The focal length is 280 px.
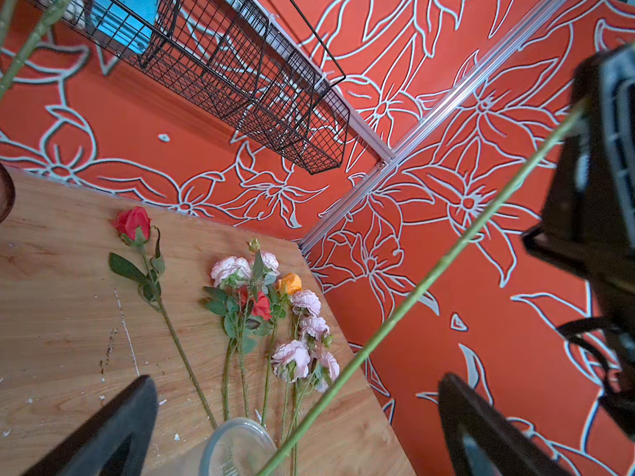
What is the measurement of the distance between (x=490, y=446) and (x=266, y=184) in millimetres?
692

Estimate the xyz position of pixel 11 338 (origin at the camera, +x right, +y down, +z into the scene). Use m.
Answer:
(-0.331, 0.101, 0.282)

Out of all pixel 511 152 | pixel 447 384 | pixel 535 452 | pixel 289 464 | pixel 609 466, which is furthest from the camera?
pixel 511 152

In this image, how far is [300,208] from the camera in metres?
0.87

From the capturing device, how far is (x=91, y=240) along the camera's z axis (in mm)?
415

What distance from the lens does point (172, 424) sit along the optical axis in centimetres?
35.3

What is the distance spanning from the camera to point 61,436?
0.889 feet

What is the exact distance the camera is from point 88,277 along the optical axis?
379mm

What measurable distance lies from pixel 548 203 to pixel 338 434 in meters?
0.55

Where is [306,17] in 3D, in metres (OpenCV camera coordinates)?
(-0.020, -0.347, 0.463)

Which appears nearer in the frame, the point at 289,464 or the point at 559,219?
the point at 559,219

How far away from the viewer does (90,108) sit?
40.8 cm

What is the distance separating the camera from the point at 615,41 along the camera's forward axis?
64.5cm

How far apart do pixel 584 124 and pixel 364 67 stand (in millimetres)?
543

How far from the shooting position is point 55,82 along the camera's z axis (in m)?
0.36

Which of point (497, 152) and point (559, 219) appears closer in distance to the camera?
point (559, 219)

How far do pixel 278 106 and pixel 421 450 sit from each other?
2.722 ft

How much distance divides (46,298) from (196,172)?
33.8 cm

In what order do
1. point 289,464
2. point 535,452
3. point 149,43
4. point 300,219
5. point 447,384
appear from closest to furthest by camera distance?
point 535,452 → point 447,384 → point 149,43 → point 289,464 → point 300,219

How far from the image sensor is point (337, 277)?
3.091 feet

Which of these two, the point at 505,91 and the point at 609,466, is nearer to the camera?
the point at 609,466

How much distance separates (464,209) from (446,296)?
213 millimetres

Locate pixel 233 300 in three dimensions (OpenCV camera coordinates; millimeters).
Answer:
(-160, 109, 524)
